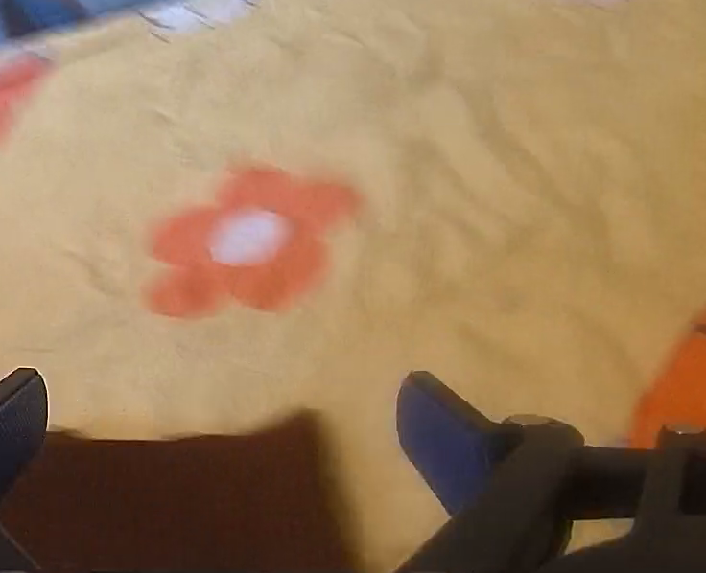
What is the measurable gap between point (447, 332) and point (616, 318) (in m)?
0.059

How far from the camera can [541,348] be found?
23.0 cm

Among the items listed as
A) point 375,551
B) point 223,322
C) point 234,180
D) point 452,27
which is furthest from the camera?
point 452,27

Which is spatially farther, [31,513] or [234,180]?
[234,180]

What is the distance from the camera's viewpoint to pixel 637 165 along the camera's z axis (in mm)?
283

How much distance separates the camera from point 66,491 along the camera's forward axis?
21.4 centimetres

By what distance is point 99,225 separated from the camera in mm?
343

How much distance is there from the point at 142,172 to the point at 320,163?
10.4 centimetres

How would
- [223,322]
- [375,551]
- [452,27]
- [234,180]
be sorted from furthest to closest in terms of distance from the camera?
[452,27]
[234,180]
[223,322]
[375,551]

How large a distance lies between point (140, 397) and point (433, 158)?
16.4 cm

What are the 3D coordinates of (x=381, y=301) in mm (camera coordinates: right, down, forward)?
(10, 6, 263)

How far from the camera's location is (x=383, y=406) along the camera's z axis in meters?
0.229

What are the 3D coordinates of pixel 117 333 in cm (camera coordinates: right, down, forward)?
(-9.6, 2.1, 28.2)

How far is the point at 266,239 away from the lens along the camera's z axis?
305 mm

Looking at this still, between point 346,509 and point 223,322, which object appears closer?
point 346,509

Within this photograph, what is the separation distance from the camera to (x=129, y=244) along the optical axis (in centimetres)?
32.5

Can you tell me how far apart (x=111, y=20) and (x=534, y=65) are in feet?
1.320

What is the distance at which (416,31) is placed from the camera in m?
0.416

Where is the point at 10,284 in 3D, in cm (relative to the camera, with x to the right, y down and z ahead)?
(-16.8, 0.1, 32.3)

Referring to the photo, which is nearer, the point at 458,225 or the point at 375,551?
the point at 375,551

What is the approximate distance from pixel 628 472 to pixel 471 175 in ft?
0.739

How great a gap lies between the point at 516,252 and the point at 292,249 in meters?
0.093

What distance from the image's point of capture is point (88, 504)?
0.691 ft
